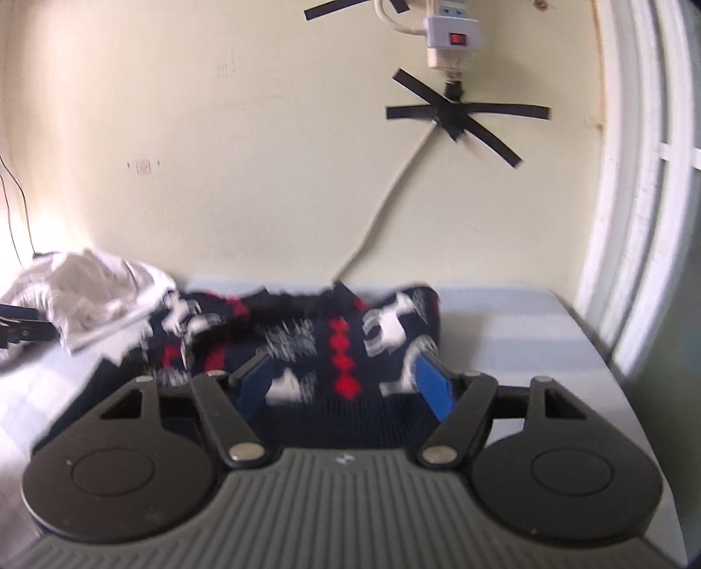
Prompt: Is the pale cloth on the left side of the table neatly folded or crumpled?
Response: It is crumpled in a loose heap.

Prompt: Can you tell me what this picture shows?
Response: A black gripper with blue pads faces a dark patterned knit garment on a table, with a crumpled white cloth to the left and a cable taped to the cream wall behind.

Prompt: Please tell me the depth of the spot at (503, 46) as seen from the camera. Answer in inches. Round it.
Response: 12 in from the camera.

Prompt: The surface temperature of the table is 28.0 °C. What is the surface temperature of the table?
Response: The table's surface temperature is 28.0 °C.

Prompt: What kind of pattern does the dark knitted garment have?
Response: It has white animal-like figures and red shapes on a dark background.

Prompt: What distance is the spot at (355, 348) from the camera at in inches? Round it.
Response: About 12 in.

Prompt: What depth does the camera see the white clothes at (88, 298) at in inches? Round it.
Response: Estimated at 17 in.

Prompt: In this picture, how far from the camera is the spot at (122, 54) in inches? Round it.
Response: Maybe 14 in.

